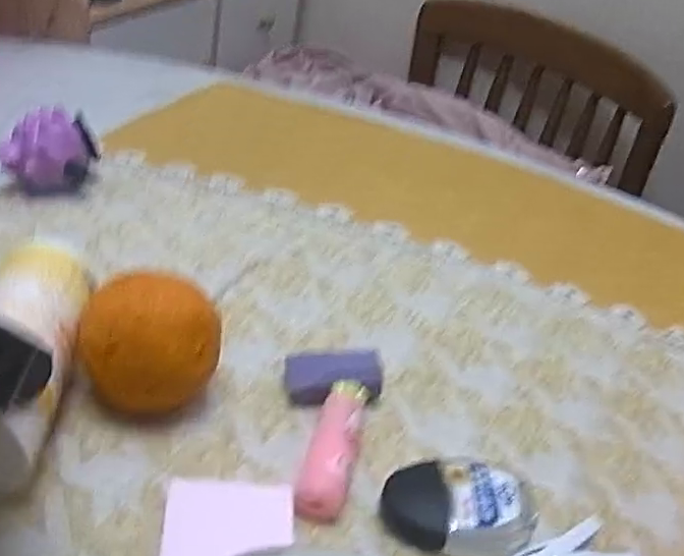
Could you work out the distance between the surface at (406, 75) and the surface at (632, 207)? Round it.
Answer:
Roughly 0.77 m
Which is more close to camera, the surface at (526, 247) or the surface at (632, 207)?
Answer:
The surface at (526, 247)
Compute the norm of the vector from the surface at (260, 423) to the surface at (526, 247). Round it.
Answer:
Roughly 0.23 m
Need depth of the surface at (546, 107) from the camera. Round it.
Answer:
Roughly 1.15 m
Depth-wise, the surface at (260, 423) or the surface at (440, 215): which comes first?
Answer:
The surface at (260, 423)
